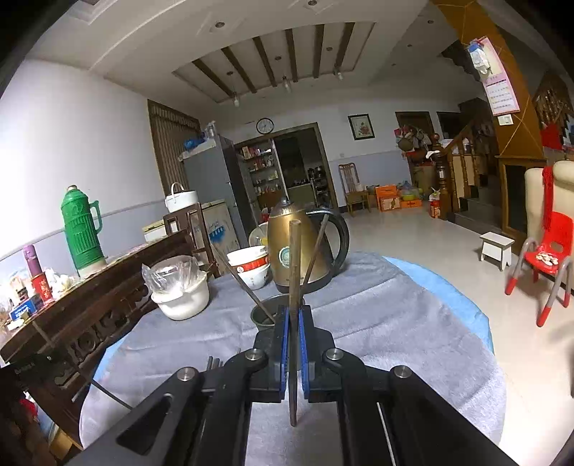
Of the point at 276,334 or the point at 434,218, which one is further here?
the point at 434,218

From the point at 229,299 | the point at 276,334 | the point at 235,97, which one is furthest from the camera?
the point at 235,97

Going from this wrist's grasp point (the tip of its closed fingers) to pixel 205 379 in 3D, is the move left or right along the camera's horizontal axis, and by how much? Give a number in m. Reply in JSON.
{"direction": "left", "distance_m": 0.033}

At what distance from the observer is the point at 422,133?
4.000m

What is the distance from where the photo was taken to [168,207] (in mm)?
1858

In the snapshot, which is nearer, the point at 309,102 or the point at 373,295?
the point at 373,295

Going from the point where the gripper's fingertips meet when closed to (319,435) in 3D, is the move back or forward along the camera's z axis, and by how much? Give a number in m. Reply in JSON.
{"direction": "forward", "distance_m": 0.064}

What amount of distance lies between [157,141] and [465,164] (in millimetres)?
4219

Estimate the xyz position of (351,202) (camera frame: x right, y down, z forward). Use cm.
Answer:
(128.0, -105.2, 443.6)

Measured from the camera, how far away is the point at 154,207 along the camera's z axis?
2.099m

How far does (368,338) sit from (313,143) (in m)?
4.922

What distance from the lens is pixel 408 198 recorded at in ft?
12.416

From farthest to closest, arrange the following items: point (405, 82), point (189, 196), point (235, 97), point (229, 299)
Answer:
point (405, 82), point (235, 97), point (189, 196), point (229, 299)

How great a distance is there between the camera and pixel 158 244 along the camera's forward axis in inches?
31.22

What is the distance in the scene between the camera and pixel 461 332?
9.86 inches

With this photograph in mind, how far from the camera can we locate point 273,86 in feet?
10.601

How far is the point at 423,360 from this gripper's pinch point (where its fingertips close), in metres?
0.254

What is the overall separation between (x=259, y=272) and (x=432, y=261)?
67.56 inches

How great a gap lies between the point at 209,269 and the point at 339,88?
465.2 centimetres

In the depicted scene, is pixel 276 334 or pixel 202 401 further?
pixel 276 334

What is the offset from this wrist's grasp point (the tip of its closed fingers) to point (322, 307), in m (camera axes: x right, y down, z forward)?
(0.068, 0.081, 0.330)

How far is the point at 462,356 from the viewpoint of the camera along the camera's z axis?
0.215 metres

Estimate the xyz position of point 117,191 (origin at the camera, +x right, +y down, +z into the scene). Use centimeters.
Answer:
(-161.9, -57.5, 154.4)

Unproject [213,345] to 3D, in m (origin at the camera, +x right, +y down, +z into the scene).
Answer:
(-0.161, 0.195, 0.414)

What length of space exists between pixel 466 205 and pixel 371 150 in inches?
103.45

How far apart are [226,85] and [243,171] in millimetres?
1643

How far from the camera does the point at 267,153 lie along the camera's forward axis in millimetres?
4568
